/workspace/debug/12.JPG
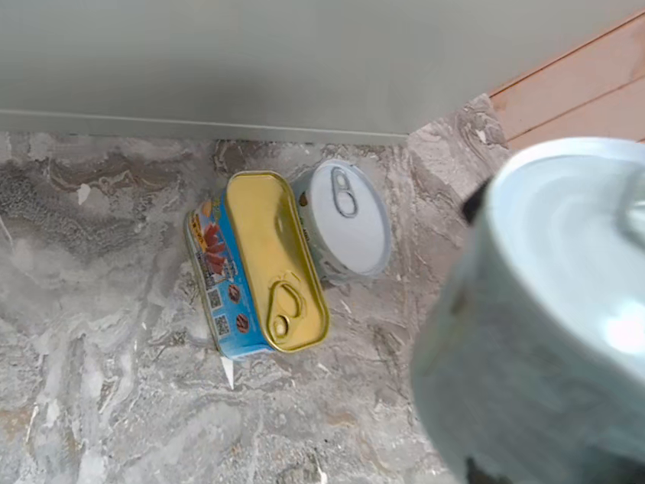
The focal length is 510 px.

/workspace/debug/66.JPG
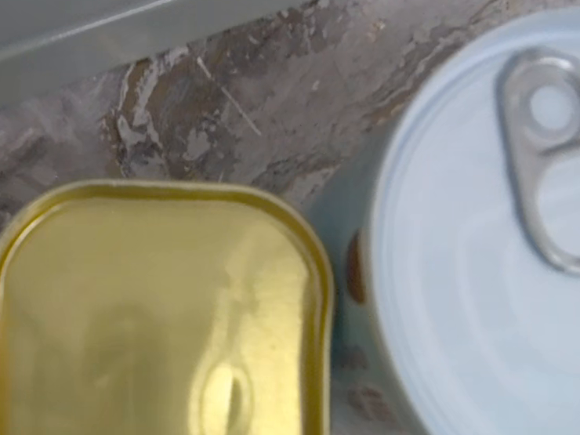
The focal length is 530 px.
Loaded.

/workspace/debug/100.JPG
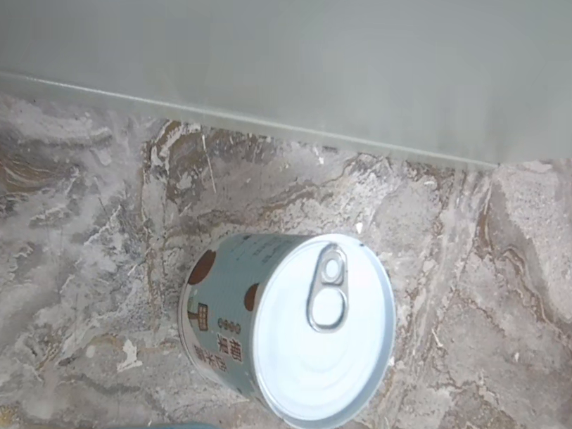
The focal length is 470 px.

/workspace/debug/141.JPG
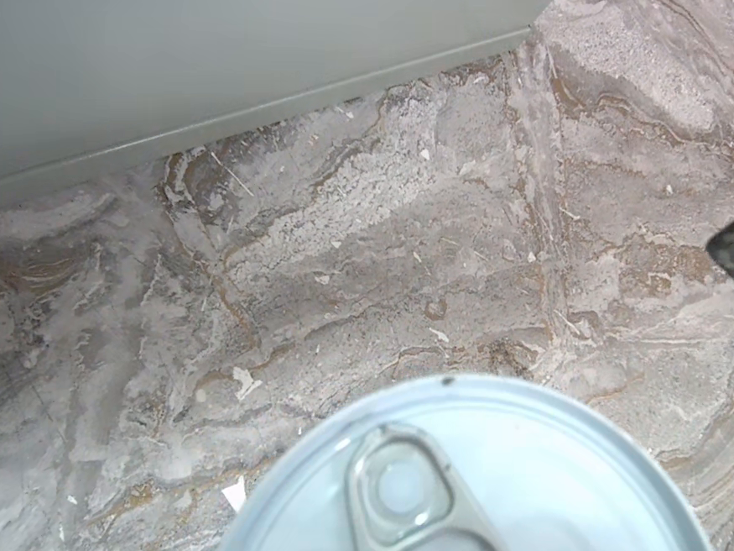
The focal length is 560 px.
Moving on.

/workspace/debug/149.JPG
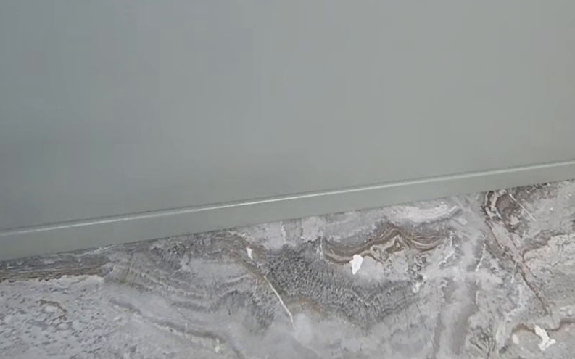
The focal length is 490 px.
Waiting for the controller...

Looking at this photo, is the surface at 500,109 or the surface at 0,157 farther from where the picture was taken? the surface at 500,109
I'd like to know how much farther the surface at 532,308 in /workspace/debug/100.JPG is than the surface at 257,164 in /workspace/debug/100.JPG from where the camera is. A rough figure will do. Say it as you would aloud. seventeen centimetres
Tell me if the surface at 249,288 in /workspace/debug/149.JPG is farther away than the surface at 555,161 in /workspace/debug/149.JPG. no
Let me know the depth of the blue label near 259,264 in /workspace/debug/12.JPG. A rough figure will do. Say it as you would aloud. twenty-nine centimetres
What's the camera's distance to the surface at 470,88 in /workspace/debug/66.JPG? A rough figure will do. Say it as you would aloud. nine centimetres
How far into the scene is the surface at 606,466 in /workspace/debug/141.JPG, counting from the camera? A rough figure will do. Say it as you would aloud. eight centimetres
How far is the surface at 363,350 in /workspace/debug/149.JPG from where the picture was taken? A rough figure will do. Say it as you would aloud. twenty-six centimetres
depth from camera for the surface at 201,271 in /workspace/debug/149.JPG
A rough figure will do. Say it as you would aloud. twenty-eight centimetres
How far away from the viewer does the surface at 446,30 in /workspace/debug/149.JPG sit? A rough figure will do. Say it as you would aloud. twenty-two centimetres
